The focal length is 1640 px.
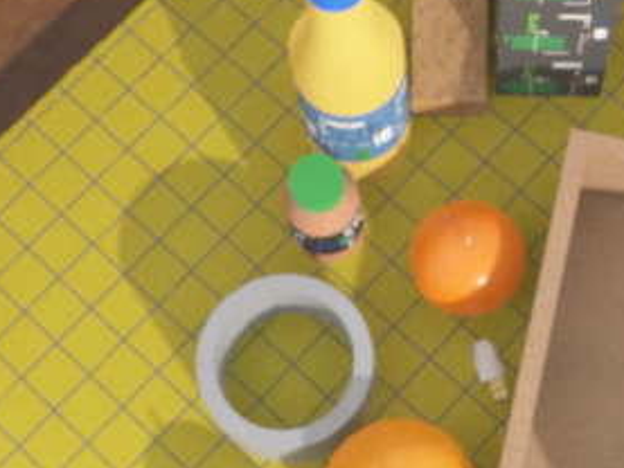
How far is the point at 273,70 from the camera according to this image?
3.263ft

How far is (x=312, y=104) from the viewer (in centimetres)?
86.3

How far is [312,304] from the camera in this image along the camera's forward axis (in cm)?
92.3

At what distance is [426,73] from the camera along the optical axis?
960mm

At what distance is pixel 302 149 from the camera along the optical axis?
978 mm

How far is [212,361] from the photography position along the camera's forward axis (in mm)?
897

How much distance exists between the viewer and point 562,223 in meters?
0.87
